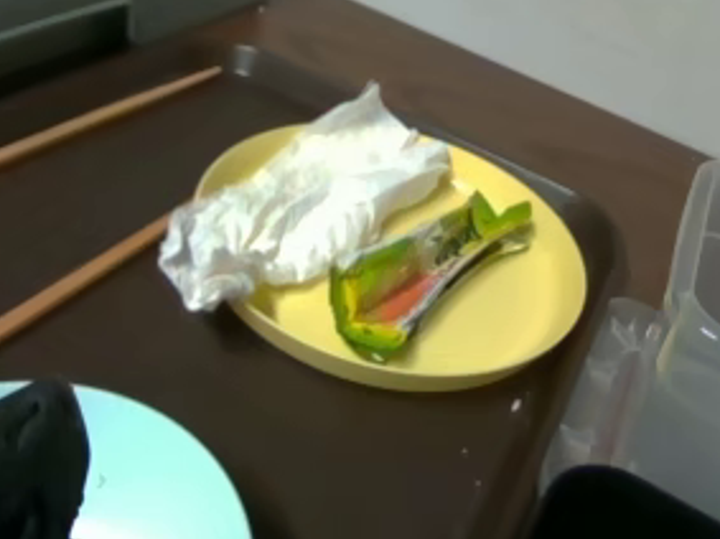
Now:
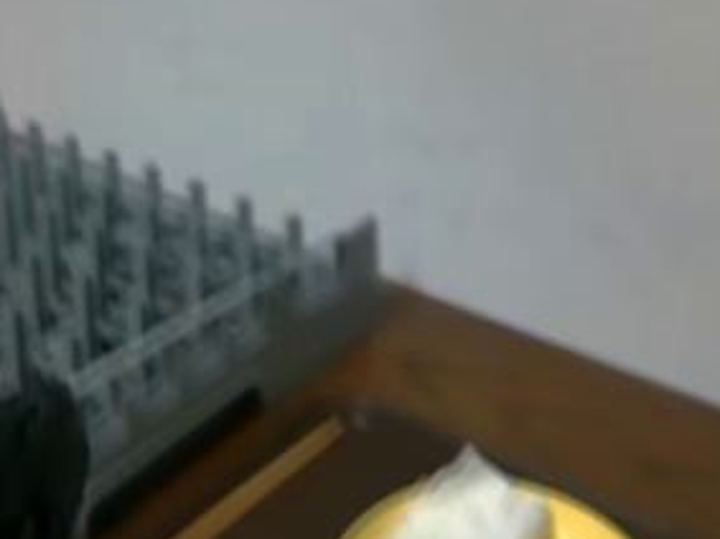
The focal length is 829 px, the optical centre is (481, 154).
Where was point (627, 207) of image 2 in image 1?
out of view
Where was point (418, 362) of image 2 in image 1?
[309, 34]
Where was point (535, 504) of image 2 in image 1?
[436, 149]
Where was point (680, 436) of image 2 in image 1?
[581, 133]
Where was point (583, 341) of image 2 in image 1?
[488, 43]
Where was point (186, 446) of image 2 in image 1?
[35, 50]
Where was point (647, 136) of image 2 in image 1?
out of view
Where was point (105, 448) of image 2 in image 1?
out of view
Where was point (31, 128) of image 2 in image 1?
out of view
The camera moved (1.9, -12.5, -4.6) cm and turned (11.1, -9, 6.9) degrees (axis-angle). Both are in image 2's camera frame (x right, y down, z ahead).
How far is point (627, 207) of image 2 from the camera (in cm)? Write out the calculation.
In image 1: out of view, so can't triangulate
Depth by eye ≈ 64.9 cm
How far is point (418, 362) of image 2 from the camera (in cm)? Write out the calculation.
In image 1: (309, 34)
Lens distortion: small
Corrected for the turn = (309, 34) rotated by (-11.1, 9, -6.9) degrees = (439, 209)
Disparity in y = 209 − 362 = -153 px
Pixels from centre = 209 − 154 = 55 px
Depth = (focal length × move down − pixels from centre × move ahead) / disparity = (829 × (-12.5) − 55 × (-4.6)) / (-153) = (-10362.5 − (-253)) / (-153) = -10109.5 / (-153) = 66.1 cm
